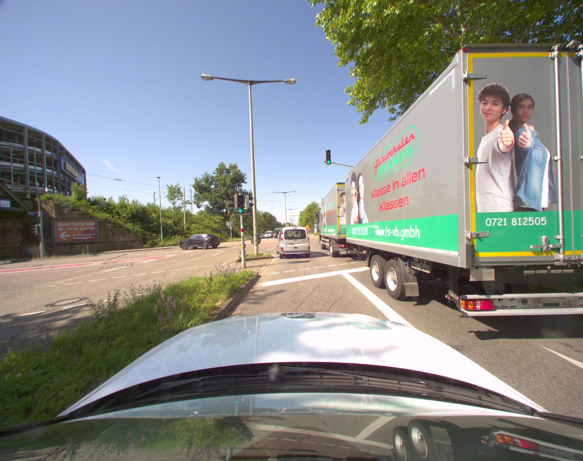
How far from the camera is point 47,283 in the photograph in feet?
29.4

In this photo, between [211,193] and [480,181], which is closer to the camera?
[480,181]

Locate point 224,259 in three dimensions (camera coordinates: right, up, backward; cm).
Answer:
(-433, -183, -1333)

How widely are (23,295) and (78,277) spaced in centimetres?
308

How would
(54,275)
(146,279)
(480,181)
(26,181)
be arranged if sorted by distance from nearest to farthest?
(480,181) < (146,279) < (54,275) < (26,181)

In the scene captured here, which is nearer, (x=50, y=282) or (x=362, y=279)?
(x=362, y=279)

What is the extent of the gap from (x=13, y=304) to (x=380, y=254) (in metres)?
9.99

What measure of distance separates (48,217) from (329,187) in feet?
111

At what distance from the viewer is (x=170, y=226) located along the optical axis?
3476 cm

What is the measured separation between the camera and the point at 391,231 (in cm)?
467

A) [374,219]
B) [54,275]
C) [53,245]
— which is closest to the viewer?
[374,219]

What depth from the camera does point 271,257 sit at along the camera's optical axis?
12.6 meters

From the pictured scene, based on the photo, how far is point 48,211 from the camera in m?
25.6

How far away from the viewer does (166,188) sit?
4260 cm

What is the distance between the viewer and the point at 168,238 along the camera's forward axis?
110ft

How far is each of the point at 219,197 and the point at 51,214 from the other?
33125 millimetres

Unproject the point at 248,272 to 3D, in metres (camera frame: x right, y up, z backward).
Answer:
(-1.47, -1.34, -6.87)

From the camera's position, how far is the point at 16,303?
229 inches

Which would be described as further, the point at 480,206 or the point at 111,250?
the point at 111,250

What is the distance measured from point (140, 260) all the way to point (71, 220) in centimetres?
1929

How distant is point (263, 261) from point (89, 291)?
21.3ft

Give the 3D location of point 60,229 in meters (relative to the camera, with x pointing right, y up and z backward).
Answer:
(-27.73, -0.06, -25.69)

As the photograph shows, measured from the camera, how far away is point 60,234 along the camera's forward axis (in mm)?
25651
